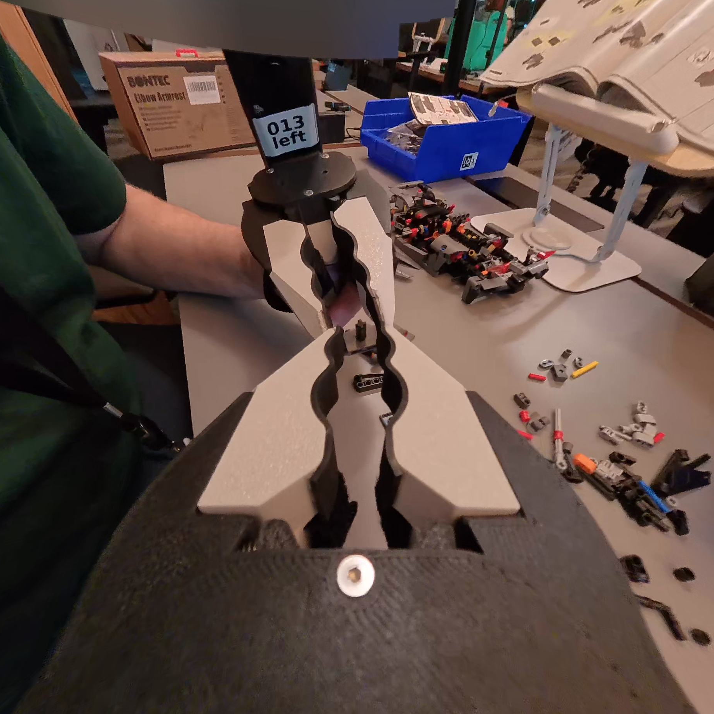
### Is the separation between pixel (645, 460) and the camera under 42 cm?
Yes.

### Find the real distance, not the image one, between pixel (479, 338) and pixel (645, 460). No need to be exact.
17 cm.

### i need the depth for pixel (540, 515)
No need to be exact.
6 cm.

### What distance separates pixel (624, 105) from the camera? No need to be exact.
33 cm.

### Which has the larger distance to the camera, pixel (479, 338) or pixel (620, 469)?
Pixel (479, 338).

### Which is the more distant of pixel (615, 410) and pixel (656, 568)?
Pixel (615, 410).

